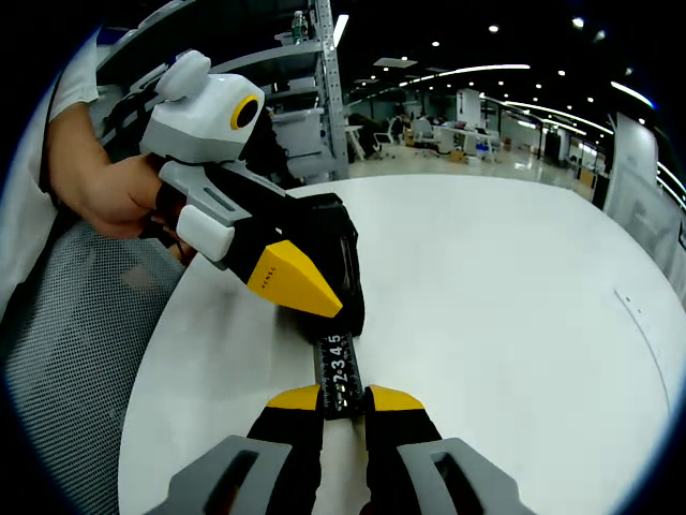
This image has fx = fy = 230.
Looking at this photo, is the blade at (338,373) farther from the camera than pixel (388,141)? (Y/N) N
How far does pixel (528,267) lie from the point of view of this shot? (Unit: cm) 20.2 cm
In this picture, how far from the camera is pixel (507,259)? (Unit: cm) 22.0 cm
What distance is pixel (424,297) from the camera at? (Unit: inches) 7.6 in
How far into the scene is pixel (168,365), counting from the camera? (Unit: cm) 14.6 cm
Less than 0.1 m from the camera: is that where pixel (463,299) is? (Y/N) N
